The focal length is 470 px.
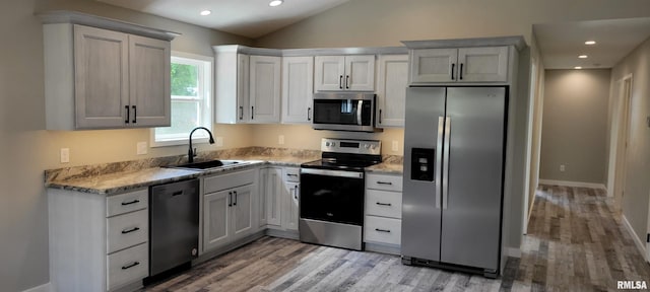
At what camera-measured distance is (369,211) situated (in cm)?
469

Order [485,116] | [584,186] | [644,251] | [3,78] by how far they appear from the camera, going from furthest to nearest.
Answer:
[584,186], [644,251], [485,116], [3,78]

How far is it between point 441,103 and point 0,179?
341 cm

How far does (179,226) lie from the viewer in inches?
155

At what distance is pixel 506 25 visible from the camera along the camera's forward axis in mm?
4594

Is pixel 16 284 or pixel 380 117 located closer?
pixel 16 284

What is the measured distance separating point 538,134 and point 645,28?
3.30 metres

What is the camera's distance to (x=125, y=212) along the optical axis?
3432 millimetres

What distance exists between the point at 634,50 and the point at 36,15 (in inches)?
261

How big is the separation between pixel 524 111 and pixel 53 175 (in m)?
4.15

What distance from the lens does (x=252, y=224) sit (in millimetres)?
4934

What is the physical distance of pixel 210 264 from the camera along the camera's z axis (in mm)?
4312

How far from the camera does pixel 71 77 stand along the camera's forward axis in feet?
10.9

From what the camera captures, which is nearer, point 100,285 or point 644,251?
point 100,285

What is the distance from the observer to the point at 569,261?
466cm

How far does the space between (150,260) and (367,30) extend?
327cm

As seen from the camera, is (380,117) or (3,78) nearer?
(3,78)

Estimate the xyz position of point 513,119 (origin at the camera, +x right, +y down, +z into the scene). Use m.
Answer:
(1.75, -0.25, 4.37)

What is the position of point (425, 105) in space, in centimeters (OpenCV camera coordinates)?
(89, -36, 418)

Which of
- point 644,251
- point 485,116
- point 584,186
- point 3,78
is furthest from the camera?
point 584,186

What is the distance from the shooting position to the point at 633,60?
20.4 ft

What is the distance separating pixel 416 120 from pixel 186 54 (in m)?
2.38

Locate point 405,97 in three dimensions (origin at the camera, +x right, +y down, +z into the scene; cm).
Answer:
(76, -45, 442)
